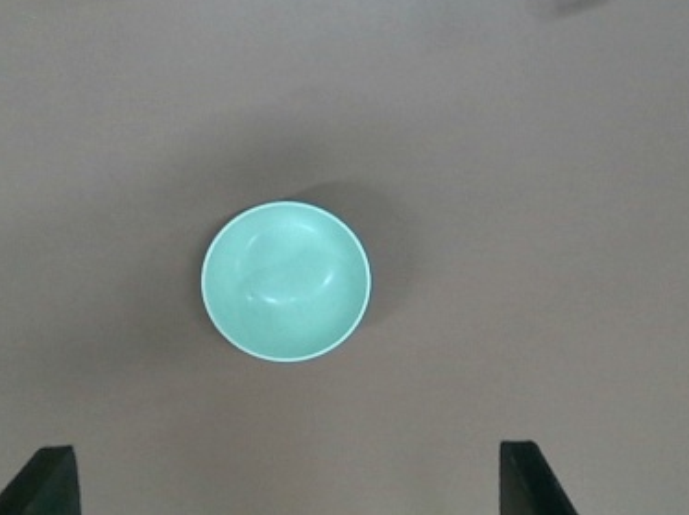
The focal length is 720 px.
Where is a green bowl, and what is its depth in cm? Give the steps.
Location: (285, 272)
Edges: (202, 281), (370, 281)
Span in the image = 370 - 202 = 168 px
Physical span ≈ 13.8 cm
Depth = focal length × physical span / span in the image = 720 × 13.8 / 168 = 59.1 cm
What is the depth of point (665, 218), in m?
0.62
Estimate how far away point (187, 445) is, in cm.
64.7
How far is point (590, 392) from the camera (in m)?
0.65
